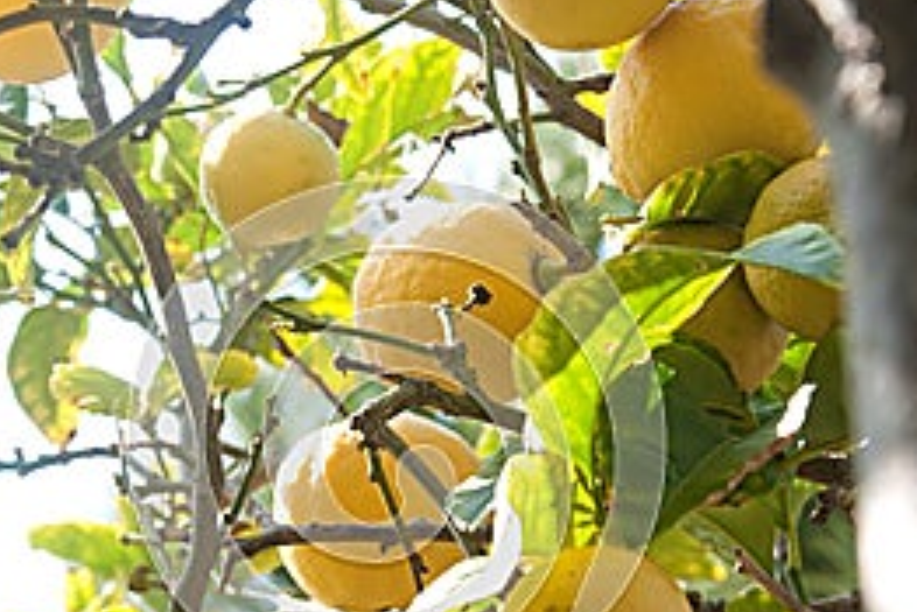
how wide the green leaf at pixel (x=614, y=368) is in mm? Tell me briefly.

About 45mm.

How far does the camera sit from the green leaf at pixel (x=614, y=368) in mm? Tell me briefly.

About 1084mm from the camera.

